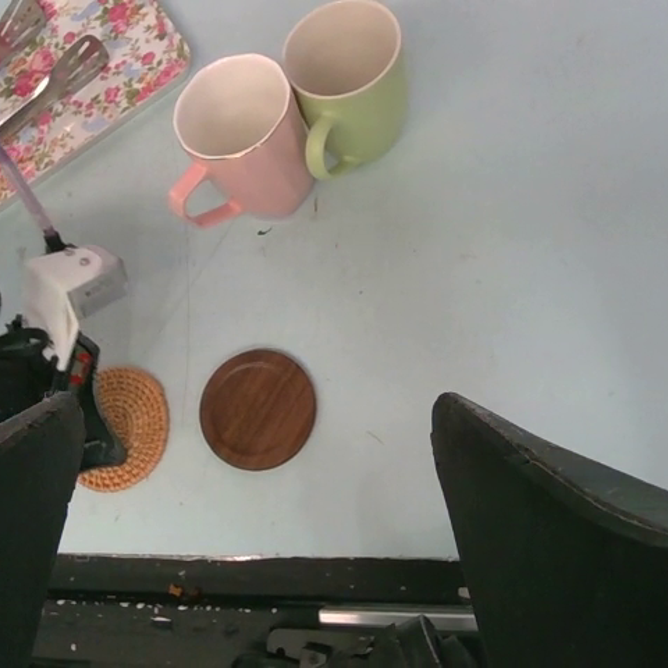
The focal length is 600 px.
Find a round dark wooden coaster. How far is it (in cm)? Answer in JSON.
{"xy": [258, 411], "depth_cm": 44.5}
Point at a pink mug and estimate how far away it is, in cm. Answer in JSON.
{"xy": [237, 114], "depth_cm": 43.3}
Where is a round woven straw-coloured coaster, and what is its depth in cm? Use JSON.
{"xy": [131, 395], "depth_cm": 48.0}
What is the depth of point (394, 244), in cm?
45.7
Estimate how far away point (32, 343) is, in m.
0.369
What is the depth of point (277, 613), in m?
0.405
